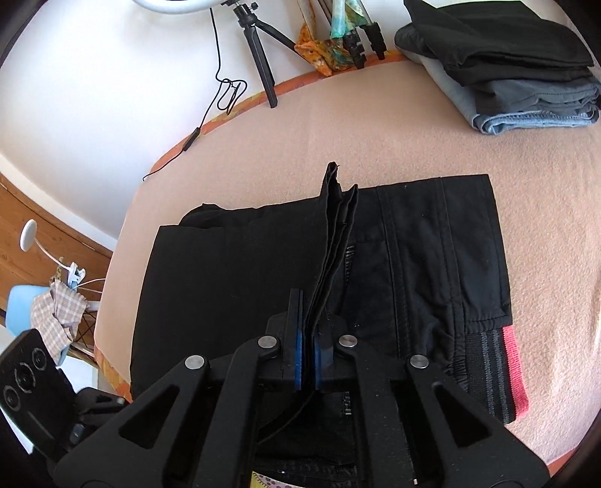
Operator: Report the depth value at the spot at (157, 191). I need it in m.
Robot: 0.458 m
Operator: Which object lies further away from the lens, the spot at (317, 38) or the spot at (479, 362)?
Robot: the spot at (317, 38)
Operator: What's the camera depth reading for the spot at (381, 145) in m?
Robot: 0.209 m
Operator: Need depth of the spot at (453, 187) from the camera. I need it in m.
Robot: 0.141 m
Operator: Would you say the spot at (450, 161) sits under 0.29 m away from the camera? Answer yes or no.
Robot: yes
Operator: I'm checking: the spot at (260, 283) further than 0.1 m from the camera? Answer yes or no.
Robot: yes
